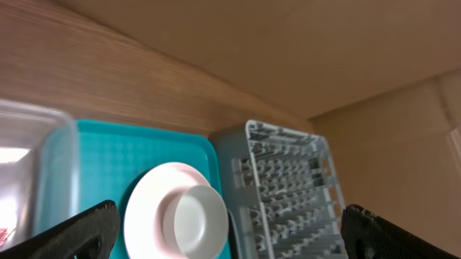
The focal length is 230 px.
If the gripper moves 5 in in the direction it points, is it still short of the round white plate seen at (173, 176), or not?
yes
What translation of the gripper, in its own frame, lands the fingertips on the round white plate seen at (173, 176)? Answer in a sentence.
You'd move 4.0 in left, 7.2 in down and 10.3 in forward.
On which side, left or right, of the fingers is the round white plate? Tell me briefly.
Left!
